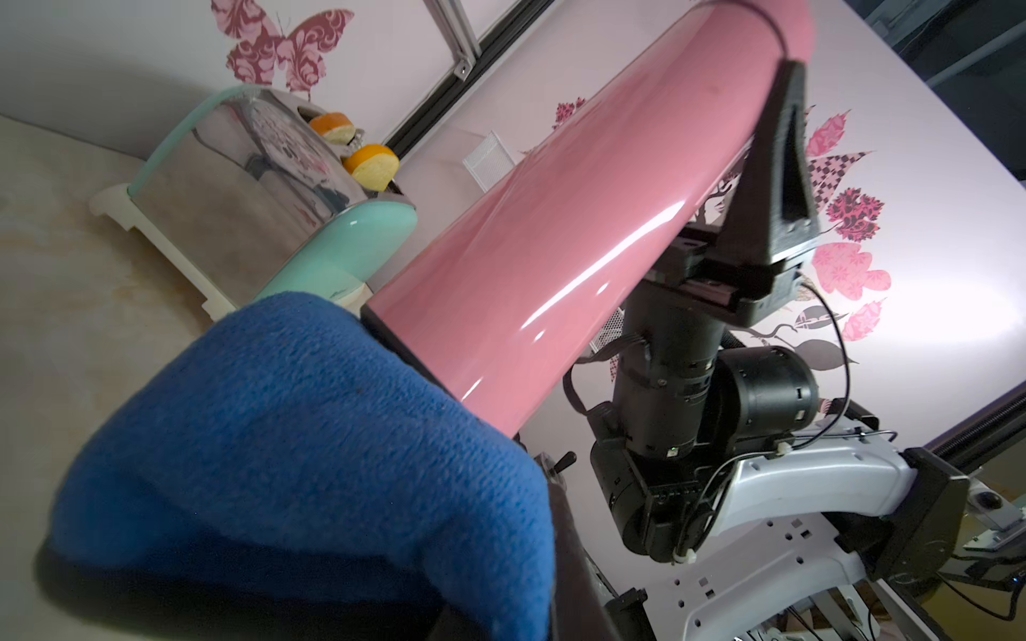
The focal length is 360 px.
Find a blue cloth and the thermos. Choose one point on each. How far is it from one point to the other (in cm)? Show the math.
Blue cloth: at (300, 444), depth ≈ 6.2 cm
Thermos: at (556, 249), depth ≈ 10.4 cm
Gap across the image ≈ 6.2 cm
Depth gap = 10.4 - 6.2 = 4.2 cm
Total distance = sqrt(gap across the image^2 + depth gap^2) = sqrt(6.2^2 + 4.2^2) = 7.5 cm
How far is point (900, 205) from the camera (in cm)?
60.2
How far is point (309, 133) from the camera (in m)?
0.359
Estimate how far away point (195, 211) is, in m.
0.332
